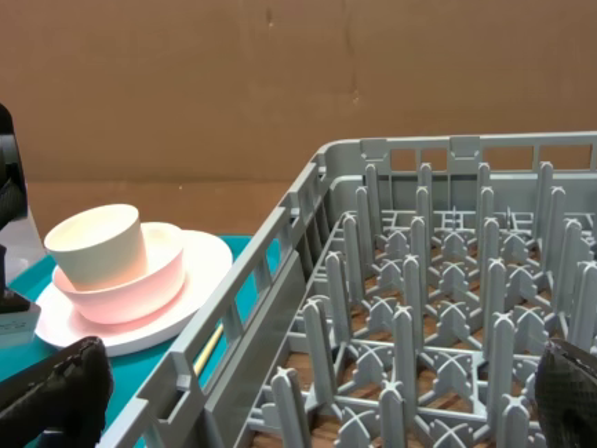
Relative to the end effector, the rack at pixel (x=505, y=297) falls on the right.
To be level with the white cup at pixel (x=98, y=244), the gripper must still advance 0.237 m.
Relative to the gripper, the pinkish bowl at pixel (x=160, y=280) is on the left.
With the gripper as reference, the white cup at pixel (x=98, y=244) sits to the left.
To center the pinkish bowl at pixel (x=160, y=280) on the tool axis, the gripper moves 0.141 m left and 0.155 m down.
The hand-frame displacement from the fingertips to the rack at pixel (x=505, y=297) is 0.148 m right, 0.153 m down and 0.225 m forward.
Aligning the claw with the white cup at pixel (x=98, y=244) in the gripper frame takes 0.181 m left and 0.112 m down.
